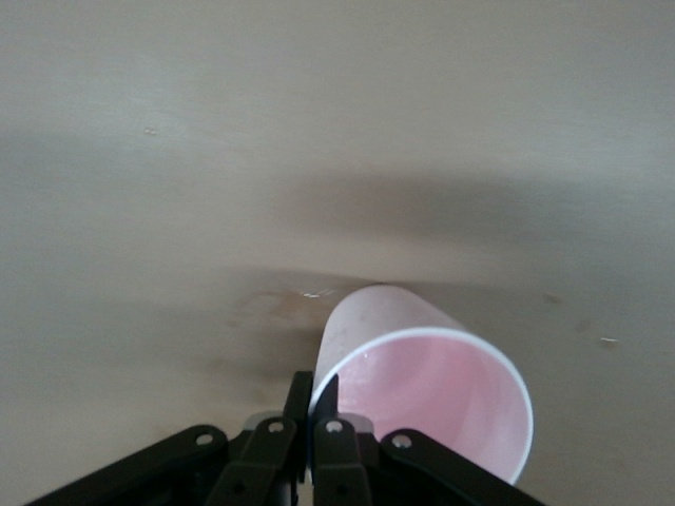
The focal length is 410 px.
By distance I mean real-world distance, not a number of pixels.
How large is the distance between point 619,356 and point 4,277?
1.080 feet

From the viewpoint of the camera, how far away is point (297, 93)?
0.625 ft

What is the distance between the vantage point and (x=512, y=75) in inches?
7.51

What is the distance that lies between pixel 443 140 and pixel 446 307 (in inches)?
3.35

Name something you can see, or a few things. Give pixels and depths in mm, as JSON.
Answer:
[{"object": "pink cup", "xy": [422, 385], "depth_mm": 206}]

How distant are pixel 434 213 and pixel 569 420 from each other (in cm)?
14.5

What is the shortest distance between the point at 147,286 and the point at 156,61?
0.108 meters

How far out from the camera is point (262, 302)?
213 mm

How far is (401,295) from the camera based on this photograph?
19.6cm

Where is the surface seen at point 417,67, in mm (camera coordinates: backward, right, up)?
(-189, 36, 88)

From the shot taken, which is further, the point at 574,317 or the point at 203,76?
the point at 574,317

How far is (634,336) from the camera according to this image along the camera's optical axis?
222 mm

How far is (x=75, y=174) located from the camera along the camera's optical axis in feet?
0.643

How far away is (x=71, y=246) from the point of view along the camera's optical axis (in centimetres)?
20.4

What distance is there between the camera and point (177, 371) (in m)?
0.220

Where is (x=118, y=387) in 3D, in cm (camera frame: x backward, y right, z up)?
(-22.2, -12.1, -7.1)

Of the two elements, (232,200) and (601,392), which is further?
(601,392)
